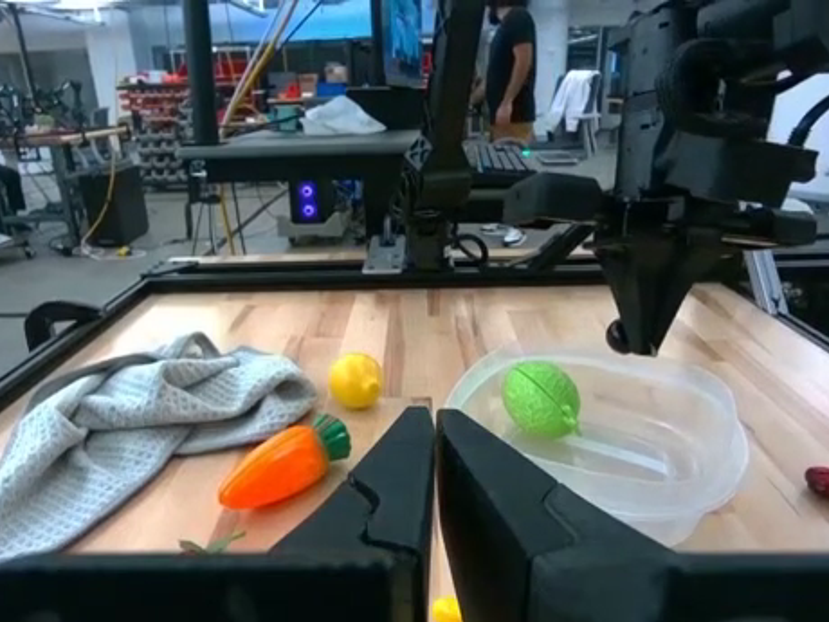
Would a positive result for the width of the grey cloth seen at (181, 399) minus the width of the yellow lemon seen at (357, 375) indicate a calculation mistake? -> No
A slot cut to match the width of the grey cloth seen at (181, 399) is used for the carrot. Is the slot too narrow or too wide for it? -> Too wide
